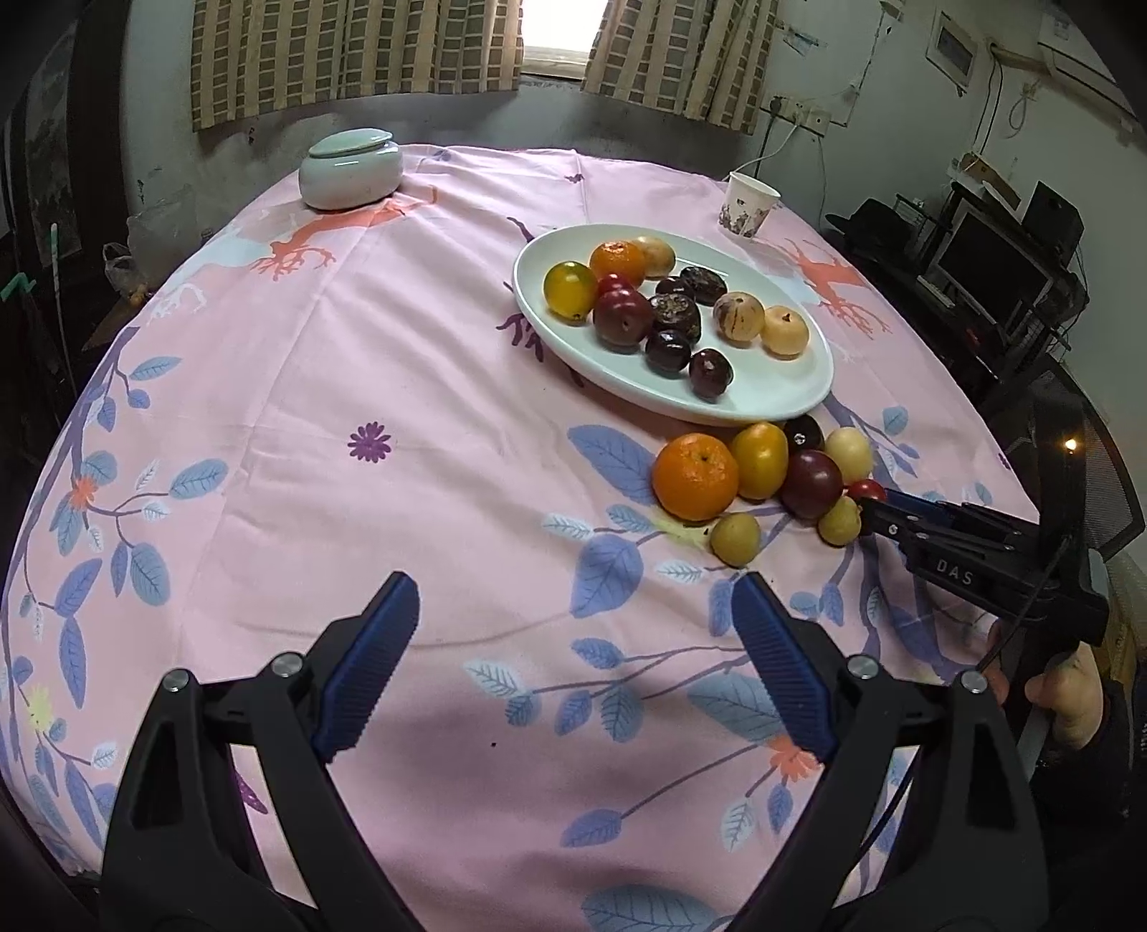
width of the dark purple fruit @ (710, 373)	1.2 in
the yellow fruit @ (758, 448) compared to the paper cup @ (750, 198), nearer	the yellow fruit
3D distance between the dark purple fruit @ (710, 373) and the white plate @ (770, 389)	2.8 in
